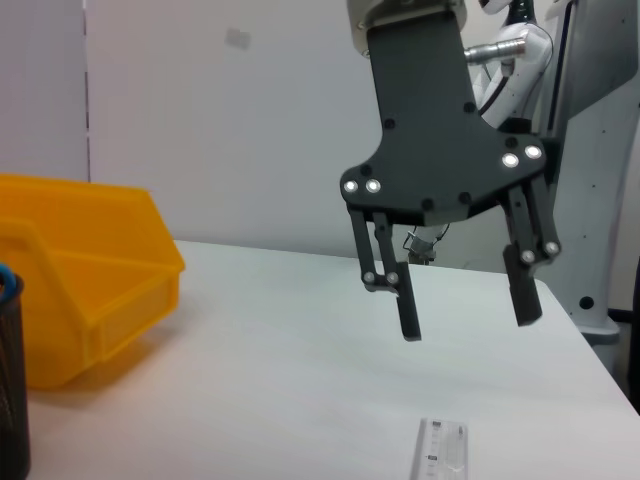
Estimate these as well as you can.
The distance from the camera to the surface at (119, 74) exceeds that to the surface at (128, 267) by 28.2 cm.
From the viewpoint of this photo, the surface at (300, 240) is 81.9 cm away.
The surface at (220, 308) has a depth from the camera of 58.6 cm.
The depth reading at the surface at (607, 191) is 181.4 cm.
